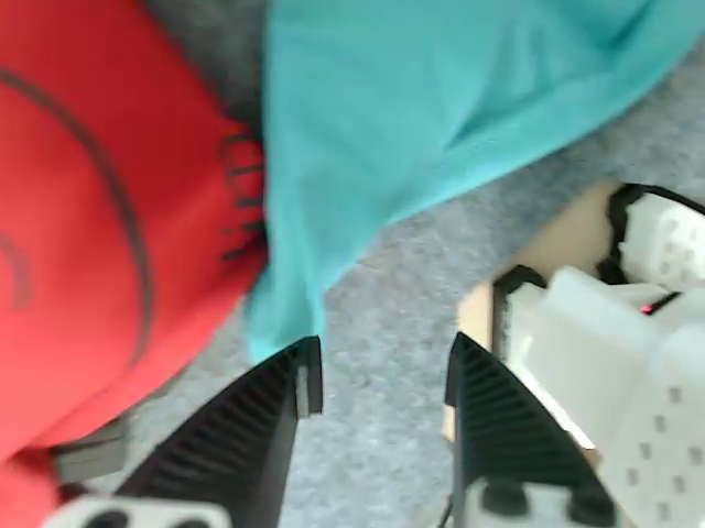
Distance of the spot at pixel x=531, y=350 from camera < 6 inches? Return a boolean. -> false
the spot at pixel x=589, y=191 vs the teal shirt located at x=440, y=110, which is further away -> spot at pixel x=589, y=191
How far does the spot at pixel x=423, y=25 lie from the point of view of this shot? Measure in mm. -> 148
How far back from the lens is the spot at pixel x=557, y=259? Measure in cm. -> 19.8
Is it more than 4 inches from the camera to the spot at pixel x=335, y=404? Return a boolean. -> true
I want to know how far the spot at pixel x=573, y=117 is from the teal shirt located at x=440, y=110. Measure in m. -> 0.049
